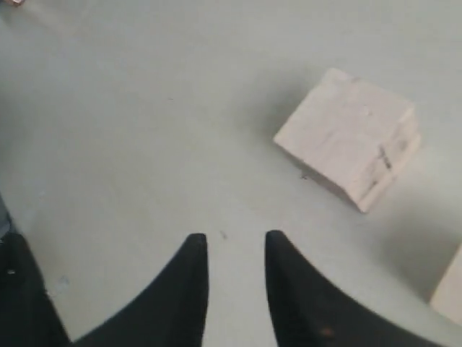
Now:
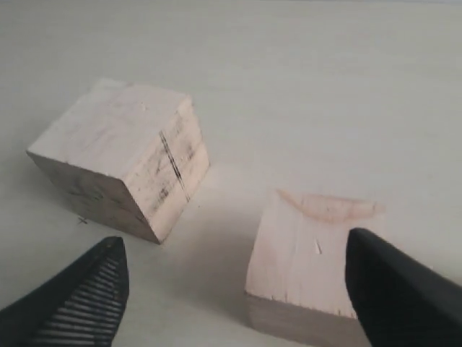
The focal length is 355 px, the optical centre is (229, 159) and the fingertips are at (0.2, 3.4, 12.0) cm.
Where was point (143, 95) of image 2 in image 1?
[368, 96]
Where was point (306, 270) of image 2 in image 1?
out of view
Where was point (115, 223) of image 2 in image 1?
[329, 187]
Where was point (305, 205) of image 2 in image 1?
out of view
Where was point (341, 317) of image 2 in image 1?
out of view
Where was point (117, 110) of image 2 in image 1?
[343, 110]
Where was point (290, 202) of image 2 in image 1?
out of view
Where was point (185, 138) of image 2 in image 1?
[402, 137]
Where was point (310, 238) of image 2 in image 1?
out of view
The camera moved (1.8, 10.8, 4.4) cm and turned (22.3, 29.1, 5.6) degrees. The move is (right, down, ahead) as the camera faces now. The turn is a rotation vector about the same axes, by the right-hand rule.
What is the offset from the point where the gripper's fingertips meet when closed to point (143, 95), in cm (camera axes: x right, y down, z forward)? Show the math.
In image 1: (368, 96)
Lens distortion: small
Without the rotation = (368, 96) rotated by (-22.3, -29.1, -5.6) degrees = (180, 235)
Parallax in y = 235 - 95 = 140 px
Pixels from centre = 235 - 159 = 76 px
Depth = (focal length × move down - pixels from centre × move ahead) / parallax = (355 × 10.8 - 76 × 4.4) / 140 = (3834 - 334.4) / 140 = 3499.6 / 140 = 25.0 cm
Right of the camera = (x - centre x) × depth / focal length = (143 - 229) × 25.0 / 355 = -6.1 cm
Down from the camera = (y - centre y) × depth / focal length = (95 - 159) × 25.0 / 355 = -4.5 cm
Offset = (right, down, depth) - fingertips = (-6.1, -4.5, 25.0) - (0.2, 3.4, 12.0) = (-6.3, -7.9, 13.0) cm
If I closed now, would that point be between the fingertips? no
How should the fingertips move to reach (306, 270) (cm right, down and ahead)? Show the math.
In image 1: out of view, so can't triangulate
Depth by eye ≈ 16.3 cm
Right of the camera = (x - centre x) × depth / focal length = (306 - 229) × 16.3 / 355 = 3.5 cm
Down from the camera = (y - centre y) × depth / focal length = (270 - 159) × 16.3 / 355 = 5.1 cm
Offset = (right, down, depth) - fingertips = (3.5, 5.1, 16.3) - (0.2, 3.4, 12.0) = (3.3, 1.7, 4.3) cm
If I closed now, would that point be between the fingertips? no
